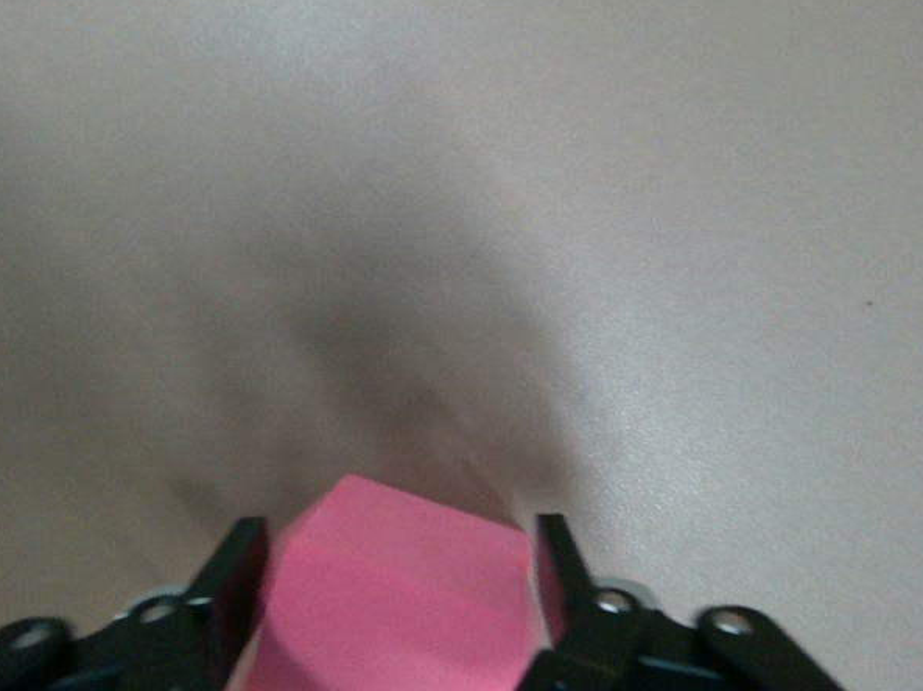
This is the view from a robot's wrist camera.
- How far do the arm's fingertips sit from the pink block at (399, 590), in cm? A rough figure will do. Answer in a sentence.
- From the fingertips, the distance to the pink block at (399, 590) comes to 4cm.
